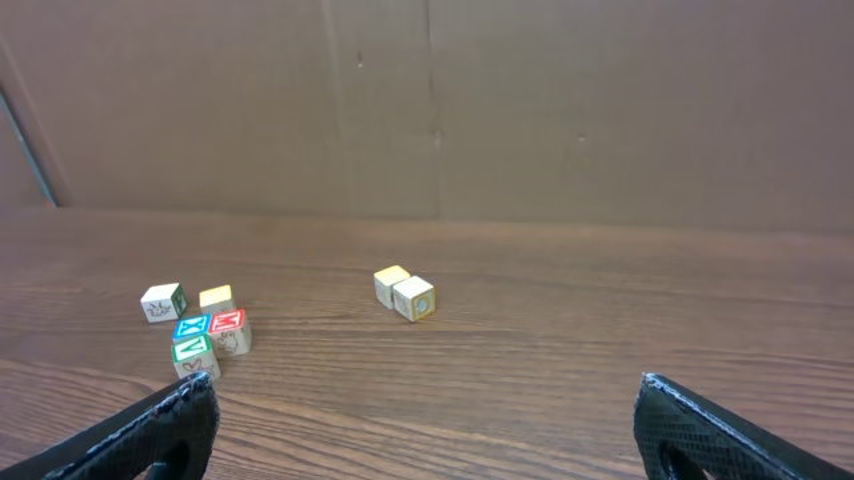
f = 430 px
Query: The whitish block @ (x=414, y=291) is on the left or the right of the end effector?
Result: left
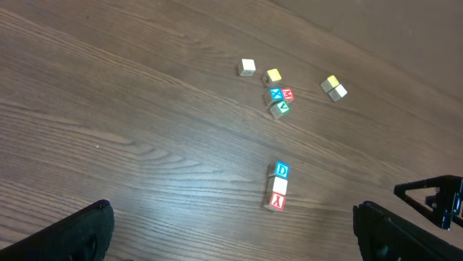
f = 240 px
Query: The small red-framed wooden cube @ (x=275, y=199) is on the left or the right of the end effector?
Result: right
